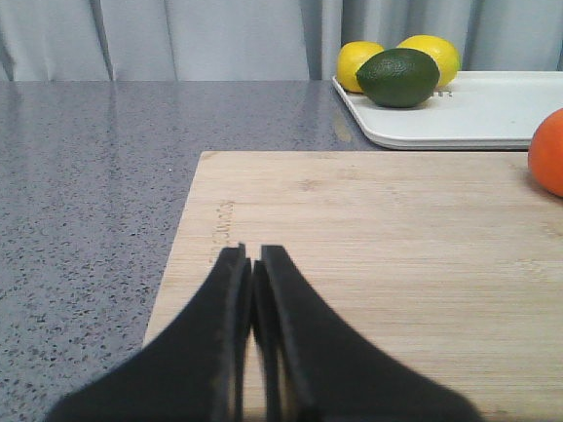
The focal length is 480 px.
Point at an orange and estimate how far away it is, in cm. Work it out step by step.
Position in the image: (546, 143)
Endpoints: (545, 118), (545, 188)
Span in pixels = 188 - 118 = 70 px
Actual span ~ 4.7 cm
Distance = focal length * actual span / span in pixels = 480 * 4.7 / 70 = 32.2 cm
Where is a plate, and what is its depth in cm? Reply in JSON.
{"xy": [488, 109], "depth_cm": 52.8}
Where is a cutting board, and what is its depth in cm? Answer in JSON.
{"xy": [431, 249], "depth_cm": 25.4}
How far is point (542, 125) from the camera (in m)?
0.316
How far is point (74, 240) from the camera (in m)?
0.293
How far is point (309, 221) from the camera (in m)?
0.280
